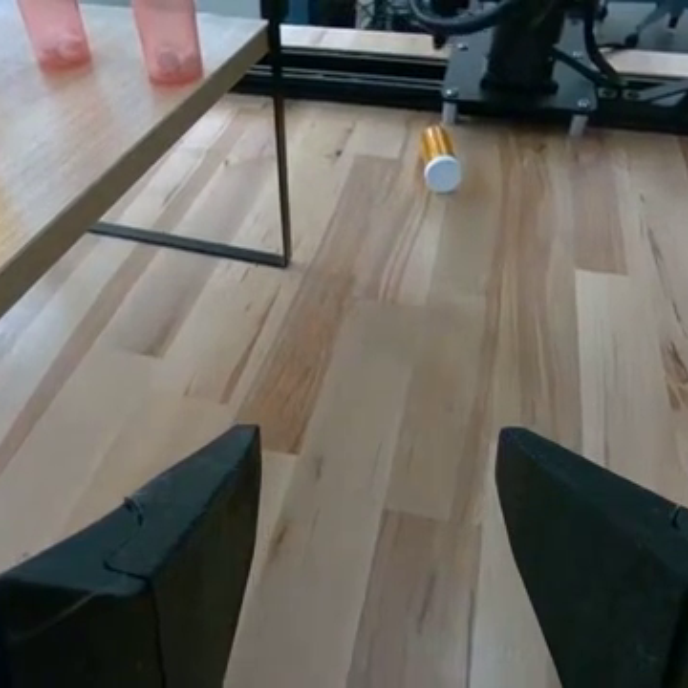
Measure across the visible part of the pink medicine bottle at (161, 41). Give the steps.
Actual size ≈ 2.2 cm
Opposite edges: (141, 44), (198, 36)
Size in the image = sqrt((198 - 141)^2 + (44 - 36)^2) = 58 px
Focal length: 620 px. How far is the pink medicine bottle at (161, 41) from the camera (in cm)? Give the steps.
Depth = focal length * actual size / size in the image = 620 * 2.2 / 58 = 23.5 cm
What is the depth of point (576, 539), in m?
0.080
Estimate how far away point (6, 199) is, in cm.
18.8
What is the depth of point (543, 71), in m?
0.510
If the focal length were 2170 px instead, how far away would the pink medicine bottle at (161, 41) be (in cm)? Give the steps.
Depth = focal length * actual size / size in the image = 2170 * 2.2 / 58 = 82.3 cm
